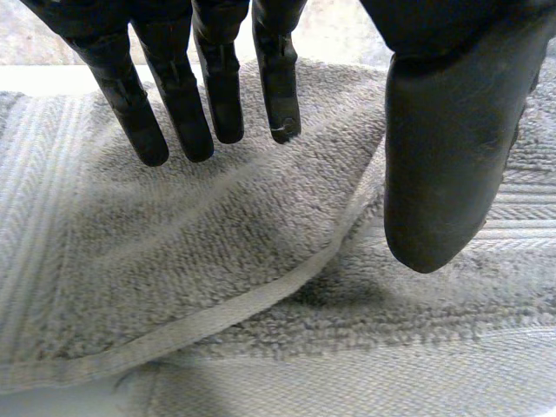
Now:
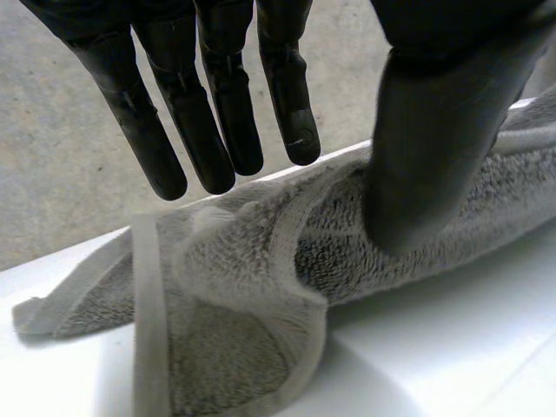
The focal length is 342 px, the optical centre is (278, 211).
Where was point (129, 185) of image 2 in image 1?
out of view
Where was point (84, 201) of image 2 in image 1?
out of view
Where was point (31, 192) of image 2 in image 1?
out of view
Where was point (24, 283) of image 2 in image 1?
out of view
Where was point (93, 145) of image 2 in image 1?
out of view
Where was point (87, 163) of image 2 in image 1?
out of view
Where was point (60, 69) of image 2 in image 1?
out of view
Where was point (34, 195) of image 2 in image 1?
out of view
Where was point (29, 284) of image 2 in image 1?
out of view
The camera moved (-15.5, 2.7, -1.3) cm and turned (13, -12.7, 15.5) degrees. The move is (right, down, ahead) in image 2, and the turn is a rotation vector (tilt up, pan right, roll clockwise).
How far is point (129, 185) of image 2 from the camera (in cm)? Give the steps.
In image 1: out of view, so can't triangulate
Depth by eye ≈ 55.5 cm
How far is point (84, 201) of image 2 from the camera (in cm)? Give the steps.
In image 1: out of view, so can't triangulate
Depth by eye ≈ 52.7 cm
